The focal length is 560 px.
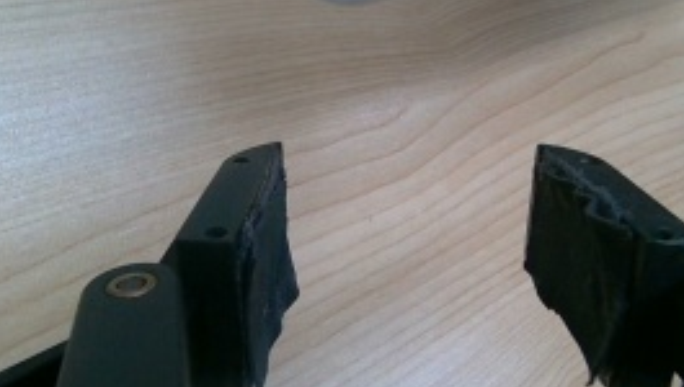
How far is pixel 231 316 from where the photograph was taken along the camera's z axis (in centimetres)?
7.8

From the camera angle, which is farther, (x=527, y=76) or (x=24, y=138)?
(x=527, y=76)

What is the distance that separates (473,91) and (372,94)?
45mm

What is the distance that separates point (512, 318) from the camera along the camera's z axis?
0.20m

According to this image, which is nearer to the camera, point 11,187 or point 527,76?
point 11,187

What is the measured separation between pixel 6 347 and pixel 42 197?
0.114ft

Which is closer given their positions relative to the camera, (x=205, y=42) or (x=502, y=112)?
(x=205, y=42)

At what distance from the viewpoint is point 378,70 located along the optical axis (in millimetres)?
188

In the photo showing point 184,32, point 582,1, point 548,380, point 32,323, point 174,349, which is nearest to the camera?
point 174,349

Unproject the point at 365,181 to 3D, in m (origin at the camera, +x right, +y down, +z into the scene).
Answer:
(0.008, -0.004, 0.180)

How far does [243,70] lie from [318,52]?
0.03m

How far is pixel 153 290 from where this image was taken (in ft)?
0.23

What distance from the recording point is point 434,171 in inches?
7.67

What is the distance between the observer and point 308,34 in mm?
177

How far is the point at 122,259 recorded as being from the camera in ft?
0.47

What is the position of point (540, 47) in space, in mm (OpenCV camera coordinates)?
(83, -61, 231)

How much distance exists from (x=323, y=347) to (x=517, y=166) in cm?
10.4

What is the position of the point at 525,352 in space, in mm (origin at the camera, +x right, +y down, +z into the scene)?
(67, 58, 205)

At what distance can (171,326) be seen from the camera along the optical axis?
64mm

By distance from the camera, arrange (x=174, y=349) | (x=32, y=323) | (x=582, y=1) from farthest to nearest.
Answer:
(x=582, y=1), (x=32, y=323), (x=174, y=349)

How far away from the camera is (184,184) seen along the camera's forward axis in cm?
15.2

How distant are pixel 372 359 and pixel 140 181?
8.7cm

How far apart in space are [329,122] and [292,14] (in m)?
0.04
